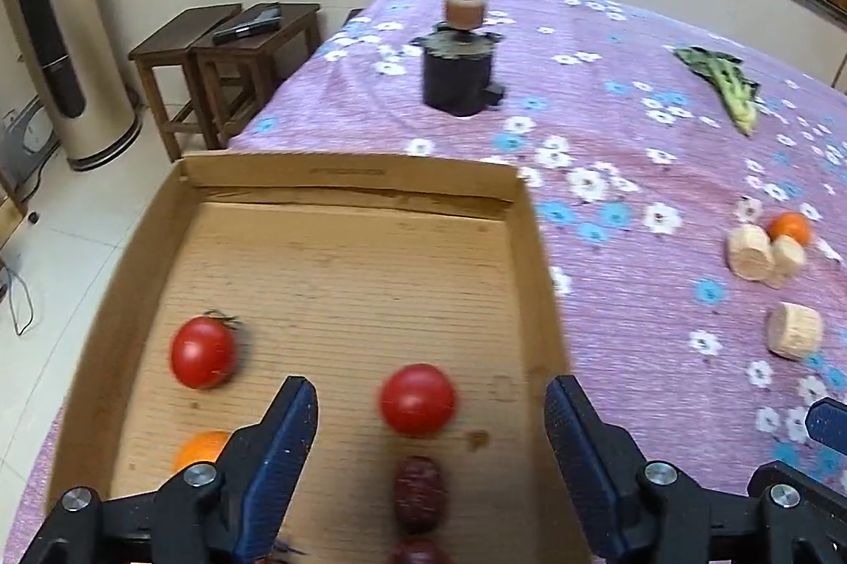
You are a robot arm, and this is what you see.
[request] Does nudging the dark red tomato near <417, 400> on its right side, as the camera sees it, move it closer or farther, relative to the pale cylindrical chunk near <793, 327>?
[reply] farther
[request] With a barrier placed midway between the pale cylindrical chunk and the dark red tomato near <417, 400>, which side of it in the image, left or right, would the arm reach to grab the dark red tomato near <417, 400>?
[reply] left
